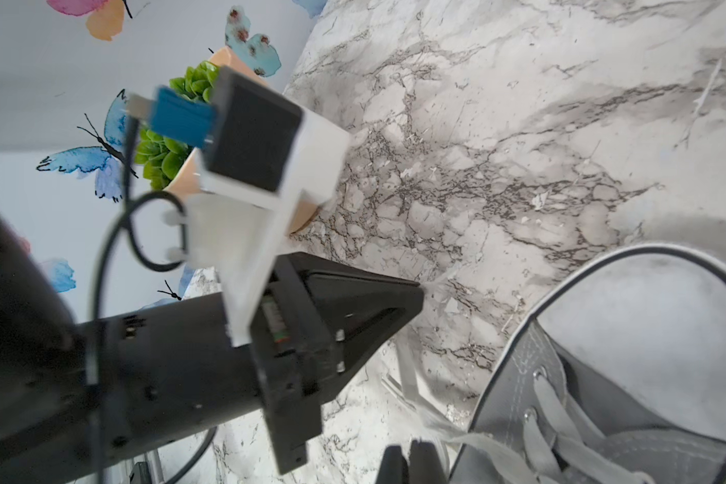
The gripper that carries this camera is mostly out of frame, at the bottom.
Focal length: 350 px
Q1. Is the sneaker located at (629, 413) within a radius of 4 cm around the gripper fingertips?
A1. no

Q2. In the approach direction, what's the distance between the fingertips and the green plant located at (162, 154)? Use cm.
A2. about 24.5 cm

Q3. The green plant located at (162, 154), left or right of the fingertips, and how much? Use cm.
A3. 20.8 cm left

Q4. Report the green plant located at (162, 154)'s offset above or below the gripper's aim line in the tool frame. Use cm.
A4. 3.9 cm up

